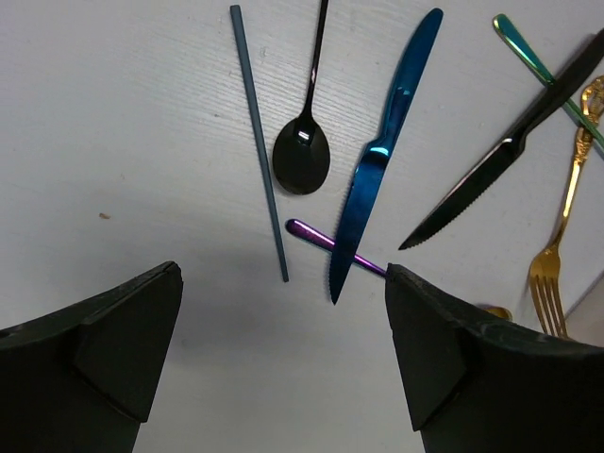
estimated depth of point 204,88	9.6 inches
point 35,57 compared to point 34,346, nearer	point 34,346
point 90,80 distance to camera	9.2 inches
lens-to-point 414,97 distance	10.3 inches
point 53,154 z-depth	9.4 inches
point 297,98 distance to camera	9.9 inches
